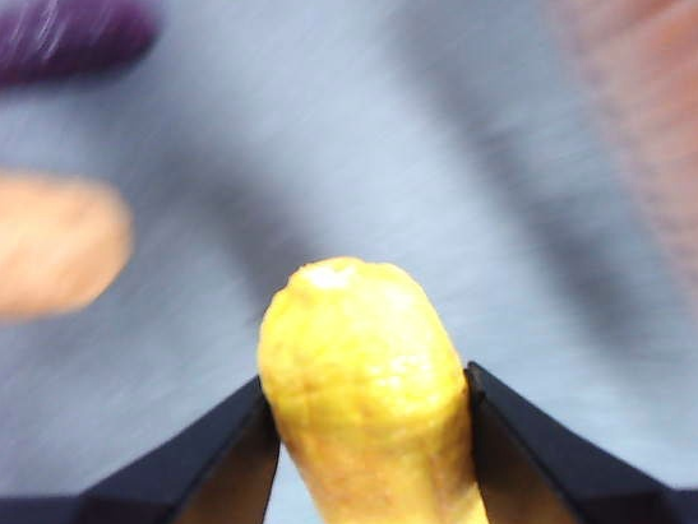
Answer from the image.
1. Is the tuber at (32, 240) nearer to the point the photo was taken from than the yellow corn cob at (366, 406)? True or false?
False
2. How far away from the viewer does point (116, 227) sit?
About 26.6 cm
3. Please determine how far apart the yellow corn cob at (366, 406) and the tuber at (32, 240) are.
About 19.4 cm
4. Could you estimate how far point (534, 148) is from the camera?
About 36.5 cm
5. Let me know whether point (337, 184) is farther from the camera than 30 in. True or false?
False
